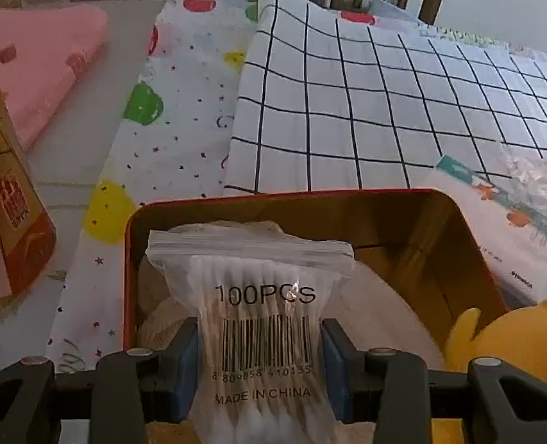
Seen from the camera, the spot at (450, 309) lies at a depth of 26.7 centimetres.
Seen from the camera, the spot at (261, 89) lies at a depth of 39.8 centimetres.
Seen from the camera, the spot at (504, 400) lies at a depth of 7.5 centimetres.
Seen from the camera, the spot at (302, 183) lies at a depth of 34.7 centimetres.
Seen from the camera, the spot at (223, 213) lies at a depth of 25.4 centimetres.
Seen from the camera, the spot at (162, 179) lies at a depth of 33.5 centimetres.
